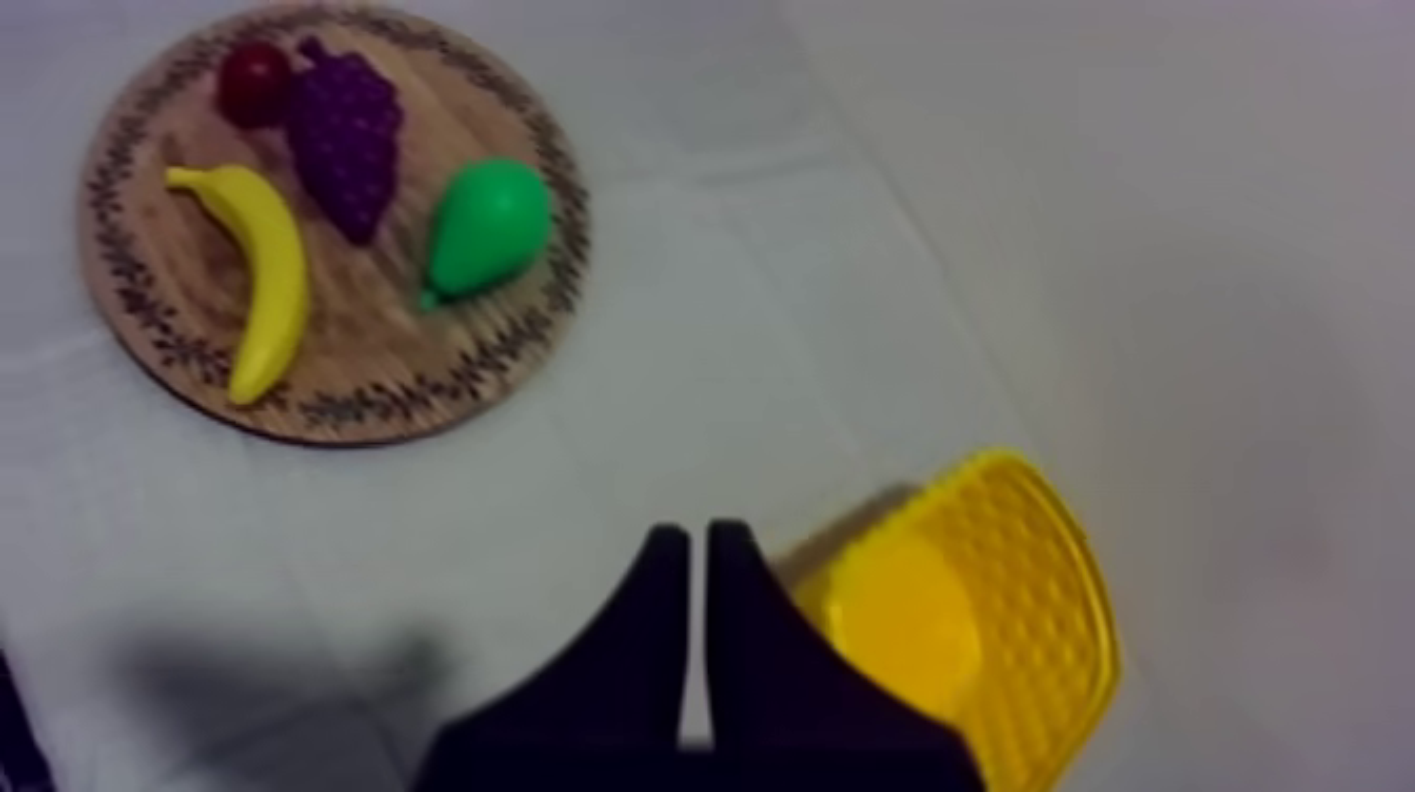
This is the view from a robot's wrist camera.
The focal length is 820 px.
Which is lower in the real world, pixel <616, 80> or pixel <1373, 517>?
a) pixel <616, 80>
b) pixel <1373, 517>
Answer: a)
